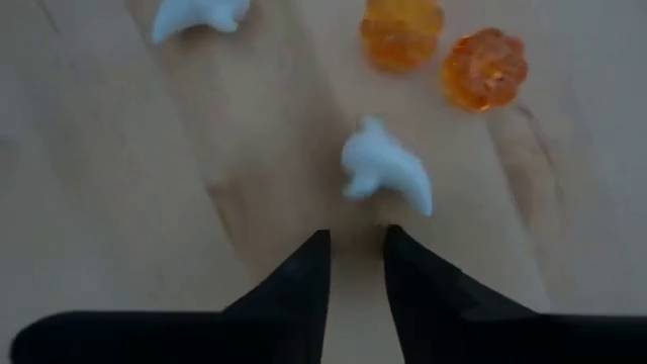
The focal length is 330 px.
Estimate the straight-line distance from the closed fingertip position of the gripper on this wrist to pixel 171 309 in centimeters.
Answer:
6.7

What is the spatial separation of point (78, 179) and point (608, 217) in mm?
167

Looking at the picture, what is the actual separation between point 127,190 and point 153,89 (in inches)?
1.33

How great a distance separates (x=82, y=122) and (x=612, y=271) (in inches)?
6.81

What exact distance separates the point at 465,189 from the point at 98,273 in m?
0.123

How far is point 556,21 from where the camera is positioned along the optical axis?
0.093m

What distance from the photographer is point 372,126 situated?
9.7 centimetres

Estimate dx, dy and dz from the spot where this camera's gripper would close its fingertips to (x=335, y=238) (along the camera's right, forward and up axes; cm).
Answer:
(-0.7, -0.5, 0.2)

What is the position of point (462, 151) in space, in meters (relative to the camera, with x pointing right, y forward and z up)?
(0.041, 0.098, 0.010)

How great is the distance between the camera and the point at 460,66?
0.092 meters

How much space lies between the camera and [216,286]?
10.9 cm

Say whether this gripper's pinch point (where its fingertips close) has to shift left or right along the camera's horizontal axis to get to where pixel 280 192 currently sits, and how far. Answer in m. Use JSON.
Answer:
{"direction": "left", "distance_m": 0.025}

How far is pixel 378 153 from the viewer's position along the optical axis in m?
0.091

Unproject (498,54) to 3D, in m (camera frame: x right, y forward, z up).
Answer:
(0.047, 0.089, 0.035)

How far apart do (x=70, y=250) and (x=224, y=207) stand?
0.186ft

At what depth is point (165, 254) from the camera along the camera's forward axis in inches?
4.30

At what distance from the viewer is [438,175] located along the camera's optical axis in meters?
0.099

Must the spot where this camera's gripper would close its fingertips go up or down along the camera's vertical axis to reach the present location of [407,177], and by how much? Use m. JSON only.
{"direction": "up", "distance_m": 0.020}

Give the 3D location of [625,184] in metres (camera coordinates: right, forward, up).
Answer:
(0.089, 0.097, 0.000)

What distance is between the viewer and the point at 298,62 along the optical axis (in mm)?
99

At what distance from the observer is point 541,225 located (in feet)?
0.329

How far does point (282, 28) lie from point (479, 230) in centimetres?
8.5
